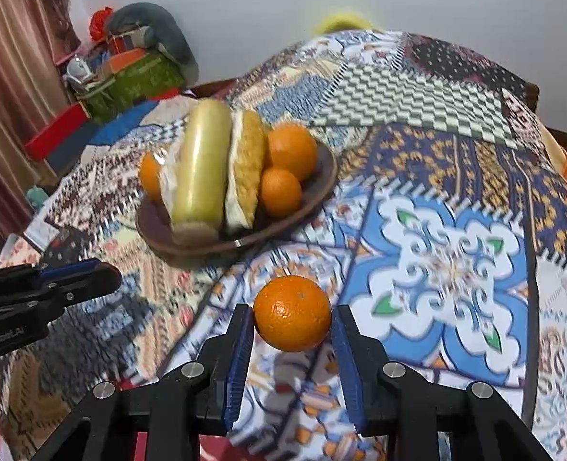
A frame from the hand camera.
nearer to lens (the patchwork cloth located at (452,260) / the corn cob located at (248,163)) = patchwork cloth
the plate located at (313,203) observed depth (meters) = 0.215
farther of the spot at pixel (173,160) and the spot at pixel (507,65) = spot at pixel (507,65)
